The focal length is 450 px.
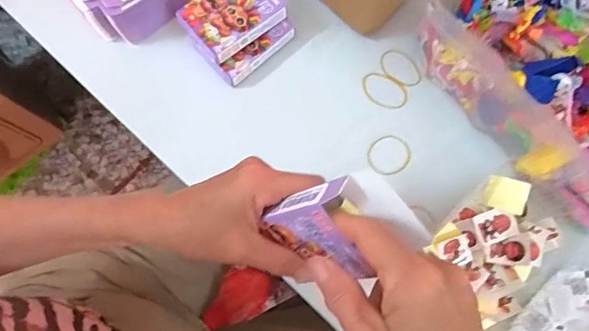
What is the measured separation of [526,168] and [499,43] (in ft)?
0.458

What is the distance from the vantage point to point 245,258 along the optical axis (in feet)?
0.965

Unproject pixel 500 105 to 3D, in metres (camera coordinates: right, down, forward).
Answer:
(0.203, -0.059, 0.440)

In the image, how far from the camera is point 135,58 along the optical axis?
49.2 cm

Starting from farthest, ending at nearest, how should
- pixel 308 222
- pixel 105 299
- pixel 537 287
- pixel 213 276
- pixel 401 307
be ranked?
1. pixel 213 276
2. pixel 105 299
3. pixel 537 287
4. pixel 308 222
5. pixel 401 307

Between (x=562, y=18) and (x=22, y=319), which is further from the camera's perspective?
(x=562, y=18)

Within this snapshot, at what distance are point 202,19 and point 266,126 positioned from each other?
128 millimetres

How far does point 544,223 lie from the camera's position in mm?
435

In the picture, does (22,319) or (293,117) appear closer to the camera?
(22,319)

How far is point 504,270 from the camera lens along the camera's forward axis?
415 mm

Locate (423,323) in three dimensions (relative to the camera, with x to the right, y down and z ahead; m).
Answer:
(0.058, 0.071, 0.202)

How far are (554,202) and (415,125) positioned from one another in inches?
5.89

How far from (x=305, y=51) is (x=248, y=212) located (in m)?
0.253

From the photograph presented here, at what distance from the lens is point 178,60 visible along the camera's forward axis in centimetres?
49.2

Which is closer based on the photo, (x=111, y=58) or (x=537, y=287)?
(x=537, y=287)

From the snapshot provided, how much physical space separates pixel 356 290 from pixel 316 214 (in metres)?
0.051

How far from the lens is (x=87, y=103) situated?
3.789ft

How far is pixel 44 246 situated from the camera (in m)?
0.310

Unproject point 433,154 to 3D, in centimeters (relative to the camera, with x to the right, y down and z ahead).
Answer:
(14.4, -1.2, 46.5)

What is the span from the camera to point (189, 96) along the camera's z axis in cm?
50.2

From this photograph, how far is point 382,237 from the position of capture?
0.235 m

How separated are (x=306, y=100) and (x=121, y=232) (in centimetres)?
25.5

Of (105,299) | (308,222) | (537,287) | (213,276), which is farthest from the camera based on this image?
(213,276)
